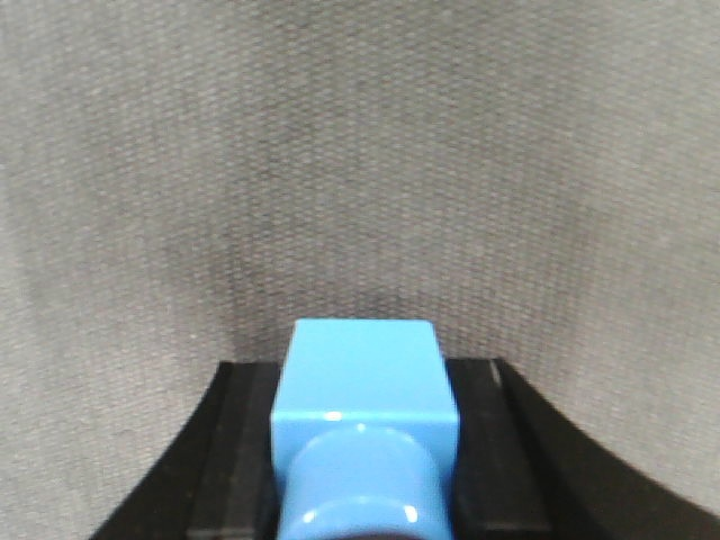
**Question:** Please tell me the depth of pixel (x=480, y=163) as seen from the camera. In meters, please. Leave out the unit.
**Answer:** 0.128

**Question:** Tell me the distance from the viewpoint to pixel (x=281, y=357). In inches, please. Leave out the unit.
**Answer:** 5.7

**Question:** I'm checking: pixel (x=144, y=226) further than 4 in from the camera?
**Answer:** yes

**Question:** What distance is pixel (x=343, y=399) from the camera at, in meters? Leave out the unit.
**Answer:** 0.089

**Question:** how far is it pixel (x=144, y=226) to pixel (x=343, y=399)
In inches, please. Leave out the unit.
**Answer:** 2.9

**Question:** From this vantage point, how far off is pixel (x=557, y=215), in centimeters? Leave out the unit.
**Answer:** 13.1

